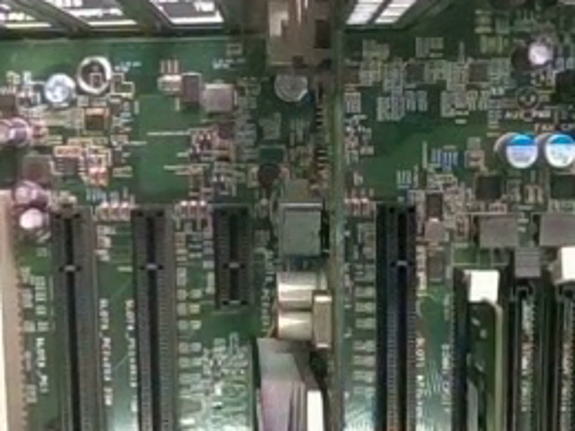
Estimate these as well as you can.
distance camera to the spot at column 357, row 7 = 17.9 cm
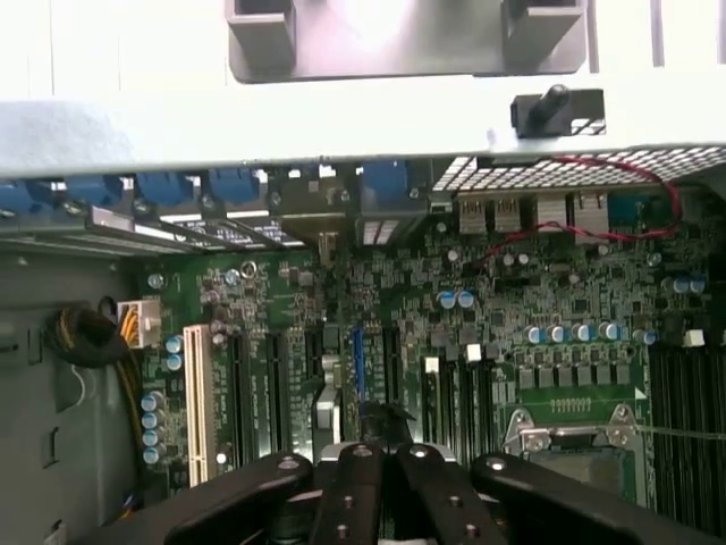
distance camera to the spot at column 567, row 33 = 26.0 cm
